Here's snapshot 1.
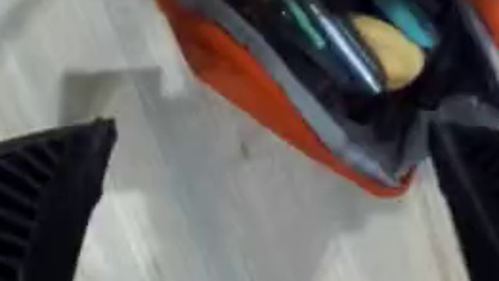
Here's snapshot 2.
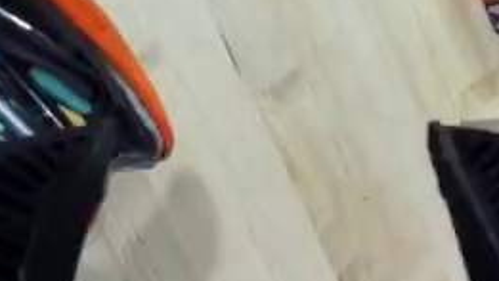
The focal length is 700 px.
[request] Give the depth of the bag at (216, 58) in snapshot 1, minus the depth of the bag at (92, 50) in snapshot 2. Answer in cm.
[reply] -8.3 cm
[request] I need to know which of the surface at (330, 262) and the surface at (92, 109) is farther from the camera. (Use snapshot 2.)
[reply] the surface at (330, 262)
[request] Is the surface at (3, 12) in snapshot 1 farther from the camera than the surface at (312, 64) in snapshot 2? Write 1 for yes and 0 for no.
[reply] 0
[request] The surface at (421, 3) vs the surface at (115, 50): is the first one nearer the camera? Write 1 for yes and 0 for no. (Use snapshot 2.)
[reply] 0
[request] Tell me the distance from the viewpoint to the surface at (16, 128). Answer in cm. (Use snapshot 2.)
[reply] about 38.5 cm
